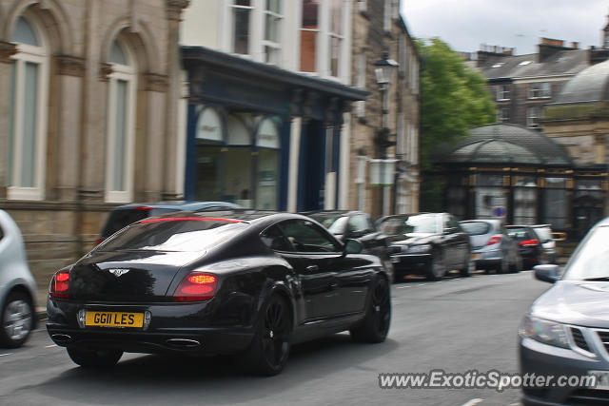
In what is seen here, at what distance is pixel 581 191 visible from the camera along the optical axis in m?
57.8

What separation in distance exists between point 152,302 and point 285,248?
1.64 metres

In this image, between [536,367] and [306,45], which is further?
[306,45]

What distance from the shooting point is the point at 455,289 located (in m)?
19.1

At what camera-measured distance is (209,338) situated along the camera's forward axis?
7363 millimetres

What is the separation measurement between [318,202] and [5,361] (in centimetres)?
2052

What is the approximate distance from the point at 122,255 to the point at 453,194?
50024 mm

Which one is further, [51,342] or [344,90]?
[344,90]

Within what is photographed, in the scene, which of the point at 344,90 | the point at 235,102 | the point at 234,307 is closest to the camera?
the point at 234,307

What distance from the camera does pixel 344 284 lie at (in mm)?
9531

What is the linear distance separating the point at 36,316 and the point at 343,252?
3.45 meters

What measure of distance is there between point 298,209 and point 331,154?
9.40ft

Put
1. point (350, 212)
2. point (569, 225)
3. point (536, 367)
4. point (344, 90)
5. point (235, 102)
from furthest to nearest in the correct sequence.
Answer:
point (569, 225)
point (344, 90)
point (235, 102)
point (350, 212)
point (536, 367)

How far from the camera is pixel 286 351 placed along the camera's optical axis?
8227 mm

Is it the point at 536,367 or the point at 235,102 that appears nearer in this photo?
the point at 536,367

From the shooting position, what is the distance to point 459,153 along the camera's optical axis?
5691 cm

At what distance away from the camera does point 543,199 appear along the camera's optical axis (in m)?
56.7

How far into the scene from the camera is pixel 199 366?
8.55 meters

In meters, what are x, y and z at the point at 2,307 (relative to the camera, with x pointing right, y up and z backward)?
(-3.05, -1.06, -9.78)

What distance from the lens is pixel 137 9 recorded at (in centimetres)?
2017

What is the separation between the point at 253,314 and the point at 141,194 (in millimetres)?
13681

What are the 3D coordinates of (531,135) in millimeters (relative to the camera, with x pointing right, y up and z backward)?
(14457, 4304, -61781)

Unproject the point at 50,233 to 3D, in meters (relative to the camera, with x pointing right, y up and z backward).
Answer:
(-4.68, -0.56, -17.91)
